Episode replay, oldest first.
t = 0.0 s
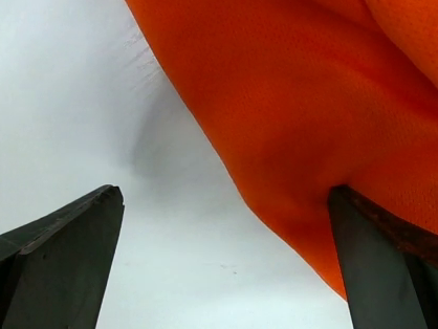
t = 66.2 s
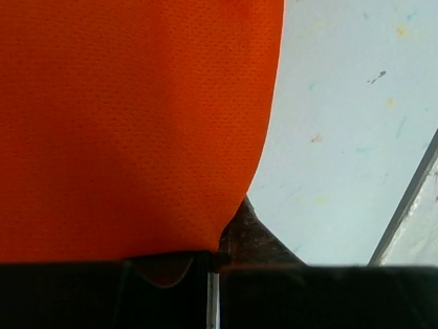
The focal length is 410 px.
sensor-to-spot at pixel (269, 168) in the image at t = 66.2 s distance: 199 mm
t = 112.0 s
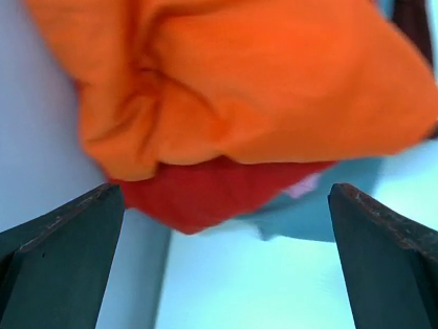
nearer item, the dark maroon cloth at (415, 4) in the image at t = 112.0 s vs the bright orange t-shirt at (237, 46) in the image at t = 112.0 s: the bright orange t-shirt
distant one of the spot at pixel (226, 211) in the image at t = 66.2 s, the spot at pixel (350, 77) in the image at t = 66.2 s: the spot at pixel (350, 77) in the image at t = 66.2 s
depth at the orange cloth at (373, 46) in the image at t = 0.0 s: 114 mm
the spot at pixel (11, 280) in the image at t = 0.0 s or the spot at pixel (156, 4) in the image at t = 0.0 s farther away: the spot at pixel (156, 4) in the image at t = 0.0 s
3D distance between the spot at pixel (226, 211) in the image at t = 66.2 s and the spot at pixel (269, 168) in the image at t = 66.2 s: 96 mm
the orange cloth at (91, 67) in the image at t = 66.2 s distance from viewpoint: 94 mm
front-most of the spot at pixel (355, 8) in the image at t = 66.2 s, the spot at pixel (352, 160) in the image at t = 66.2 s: the spot at pixel (355, 8) in the image at t = 66.2 s
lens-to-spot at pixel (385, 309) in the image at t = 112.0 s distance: 96 mm
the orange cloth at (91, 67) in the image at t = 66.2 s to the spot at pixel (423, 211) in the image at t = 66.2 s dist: 257 mm
